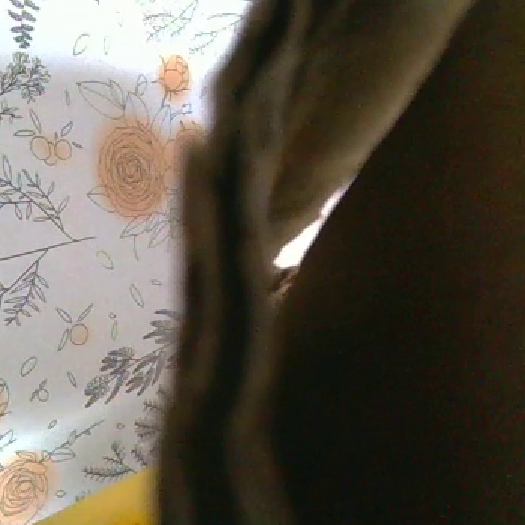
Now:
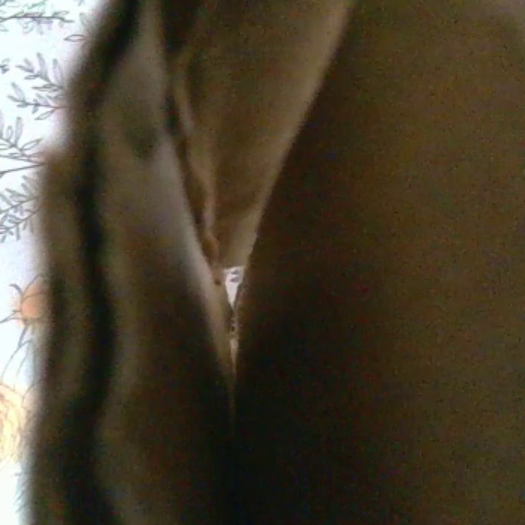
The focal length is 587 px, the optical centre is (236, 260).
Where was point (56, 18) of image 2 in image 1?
[6, 114]
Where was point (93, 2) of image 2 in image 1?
[42, 98]
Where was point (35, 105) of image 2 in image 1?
out of view
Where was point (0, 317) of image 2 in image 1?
out of view
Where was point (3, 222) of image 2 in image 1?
out of view
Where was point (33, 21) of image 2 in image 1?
out of view
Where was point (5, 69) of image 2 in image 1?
out of view
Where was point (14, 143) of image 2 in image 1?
out of view
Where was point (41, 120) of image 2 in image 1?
out of view
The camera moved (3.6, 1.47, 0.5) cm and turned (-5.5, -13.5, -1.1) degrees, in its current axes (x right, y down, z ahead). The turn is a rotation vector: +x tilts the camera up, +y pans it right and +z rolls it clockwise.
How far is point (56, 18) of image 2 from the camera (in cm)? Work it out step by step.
In image 1: (6, 114)
Lens distortion: small
Corrected for the turn = (6, 114) rotated by (5.5, 13.5, 1.1) degrees = (154, 60)
Disparity in x = 154 − 56 = 98 px
Pixels from centre = 154 − 236 = -82 px
Depth = (focal length × move right − pixels from centre × move ahead) / disparity = (587 × 3.6 − (-82) × 0.5) / 98 = (2113.2 − (-41)) / 98 = 2154.2 / 98 = 22.0 cm
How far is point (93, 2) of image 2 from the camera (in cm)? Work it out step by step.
In image 1: (42, 98)
Lens distortion: small
Corrected for the turn = (42, 98) rotated by (5.5, 13.5, 1.1) degrees = (187, 42)
Disparity in x = 187 − 93 = 94 px
Pixels from centre = 187 − 236 = -49 px
Depth = (focal length × move right − pixels from centre × move ahead) / disparity = (587 × 3.6 − (-49) × 0.5) / 94 = (2113.2 − (-24.5)) / 94 = 2137.7 / 94 = 22.7 cm
